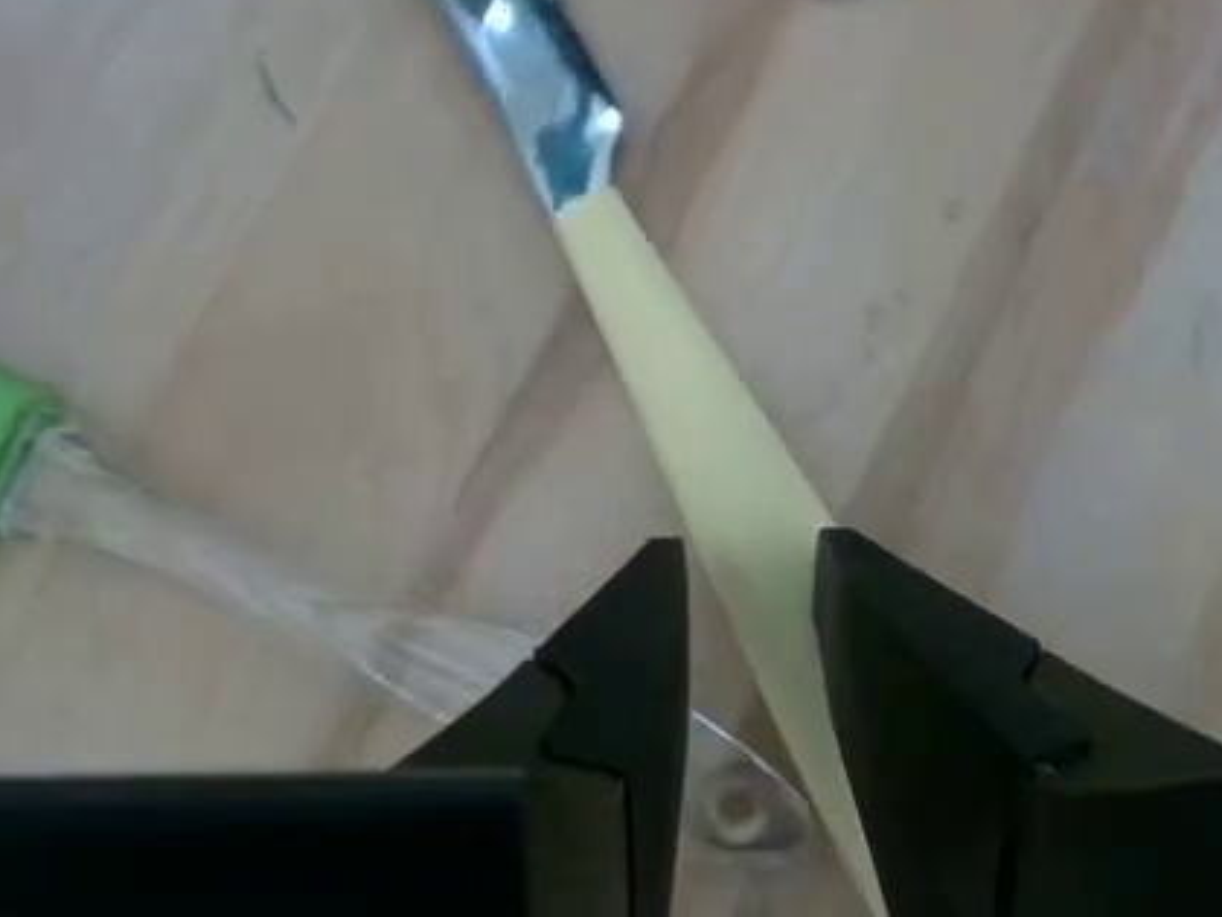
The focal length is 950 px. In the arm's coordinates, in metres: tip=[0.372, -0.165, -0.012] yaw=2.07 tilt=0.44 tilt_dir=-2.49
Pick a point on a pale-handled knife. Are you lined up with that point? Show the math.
Pale-handled knife: pixel (691, 423)
Spot straight below the gripper: (740, 566)
Gap right in the picture ≈ -0.006 m
Gap up in the picture ≈ 0.017 m
Picture right, in the arm's axes = (cos(yaw), sin(yaw)) = (cos(2.07), sin(2.07)) = (-0.479, 0.878)
Picture up, in the arm's axes = (-sin(yaw), cos(yaw)) = (-0.878, -0.479)
Move = gap right * picture right + gap up * picture up = -0.006 * (-0.479, 0.878) + 0.017 * (-0.878, -0.479) = (-0.012, -0.013) m
Target = tip + move = (0.372, -0.165) + (-0.012, -0.013) = (0.360, -0.178) m
Distance to move = sqrt((-0.012)^2 + (-0.013)^2) = 0.018 m
Lined up (within 0.02 m)? 0.018 < 0.02, so yes
